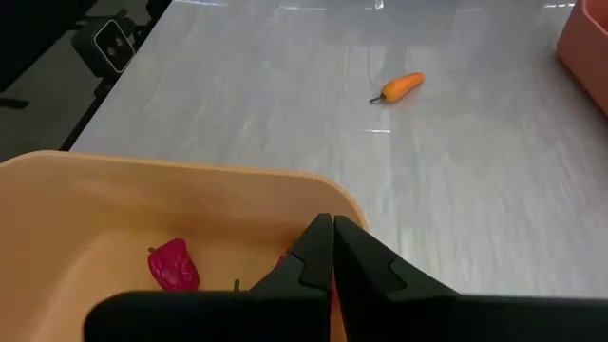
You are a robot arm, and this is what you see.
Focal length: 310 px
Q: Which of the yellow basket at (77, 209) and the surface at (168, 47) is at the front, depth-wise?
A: yellow basket at (77, 209)
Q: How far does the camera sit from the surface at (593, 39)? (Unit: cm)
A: 26.0
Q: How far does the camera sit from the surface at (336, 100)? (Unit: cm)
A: 29.8
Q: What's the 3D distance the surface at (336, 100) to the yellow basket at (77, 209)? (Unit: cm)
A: 22.4
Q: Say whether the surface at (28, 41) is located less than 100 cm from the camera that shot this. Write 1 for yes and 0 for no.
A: 0
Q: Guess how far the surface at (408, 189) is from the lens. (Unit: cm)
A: 23.9
